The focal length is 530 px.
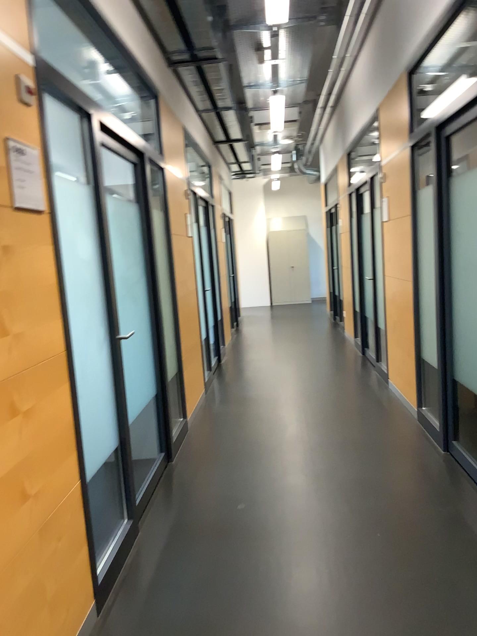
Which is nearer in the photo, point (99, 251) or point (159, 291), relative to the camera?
point (99, 251)

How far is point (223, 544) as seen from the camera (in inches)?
99.7

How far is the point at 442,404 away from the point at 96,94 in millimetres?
3311

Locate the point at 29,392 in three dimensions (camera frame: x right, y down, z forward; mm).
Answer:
(-659, 240, 1666)

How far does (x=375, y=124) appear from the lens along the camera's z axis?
14.9 feet

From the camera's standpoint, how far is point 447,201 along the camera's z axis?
3.16 metres

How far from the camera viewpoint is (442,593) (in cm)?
208

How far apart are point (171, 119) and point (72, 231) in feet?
8.96

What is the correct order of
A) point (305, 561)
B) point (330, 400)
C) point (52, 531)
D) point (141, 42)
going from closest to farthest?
point (52, 531)
point (305, 561)
point (141, 42)
point (330, 400)

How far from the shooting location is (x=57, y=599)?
1.78 m

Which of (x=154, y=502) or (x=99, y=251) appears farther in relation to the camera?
(x=154, y=502)

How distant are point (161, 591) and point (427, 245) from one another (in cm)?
247

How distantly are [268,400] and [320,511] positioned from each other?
2.11 metres

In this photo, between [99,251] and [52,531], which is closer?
[52,531]

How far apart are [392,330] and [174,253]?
6.39 ft

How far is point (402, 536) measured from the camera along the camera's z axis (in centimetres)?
248

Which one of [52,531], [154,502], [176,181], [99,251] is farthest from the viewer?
[176,181]

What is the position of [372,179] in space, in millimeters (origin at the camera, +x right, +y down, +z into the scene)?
(1220, -1257, 4852)

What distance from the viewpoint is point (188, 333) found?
433 cm

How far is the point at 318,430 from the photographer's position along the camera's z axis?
4016mm

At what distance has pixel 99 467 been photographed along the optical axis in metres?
2.32

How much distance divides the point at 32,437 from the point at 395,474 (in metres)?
2.23

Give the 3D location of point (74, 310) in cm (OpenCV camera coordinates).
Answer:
(-66, -2, 212)
